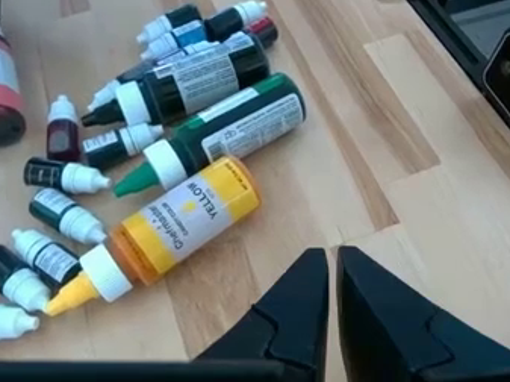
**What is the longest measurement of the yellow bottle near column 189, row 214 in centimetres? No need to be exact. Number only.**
12

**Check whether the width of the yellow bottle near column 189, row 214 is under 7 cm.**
Yes.

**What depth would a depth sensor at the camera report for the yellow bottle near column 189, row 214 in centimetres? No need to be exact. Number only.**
25

